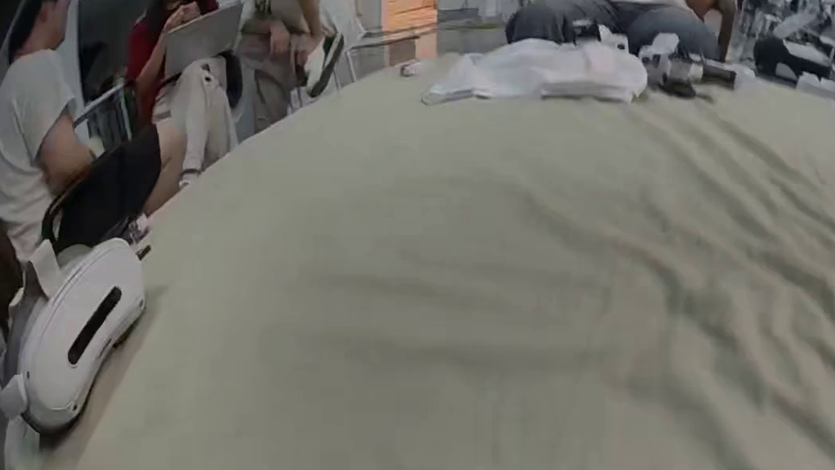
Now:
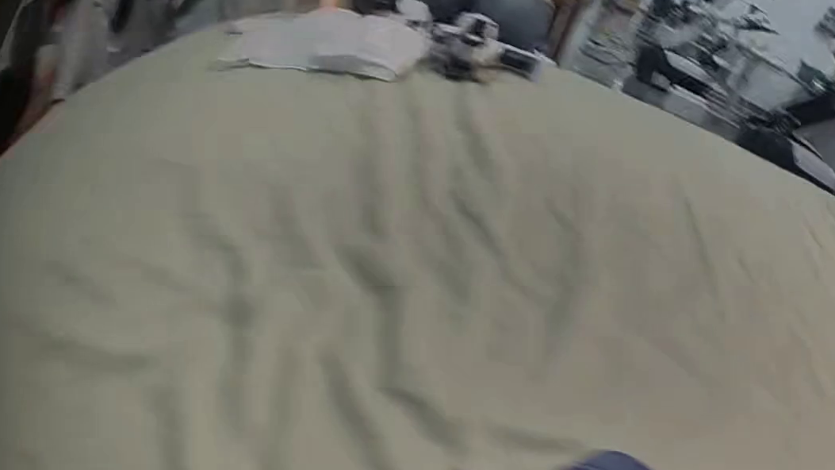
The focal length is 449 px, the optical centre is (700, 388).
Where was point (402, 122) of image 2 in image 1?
[684, 136]
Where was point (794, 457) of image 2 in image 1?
out of view
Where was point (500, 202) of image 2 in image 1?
[825, 203]
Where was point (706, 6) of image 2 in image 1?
out of view
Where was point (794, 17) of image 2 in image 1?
out of view
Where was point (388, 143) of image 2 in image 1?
[693, 154]
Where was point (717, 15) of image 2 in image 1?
out of view
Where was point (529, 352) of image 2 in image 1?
out of view
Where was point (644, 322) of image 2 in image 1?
out of view
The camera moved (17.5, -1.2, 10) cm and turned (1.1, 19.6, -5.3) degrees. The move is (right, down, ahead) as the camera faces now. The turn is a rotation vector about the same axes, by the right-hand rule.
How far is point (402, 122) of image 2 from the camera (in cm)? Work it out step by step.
Match in image 1: (684, 136)
Lens distortion: too large to triangulate
Depth ≈ 37.2 cm
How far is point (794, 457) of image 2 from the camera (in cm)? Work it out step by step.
Match in image 1: out of view, so can't triangulate
Depth ≈ 33.9 cm
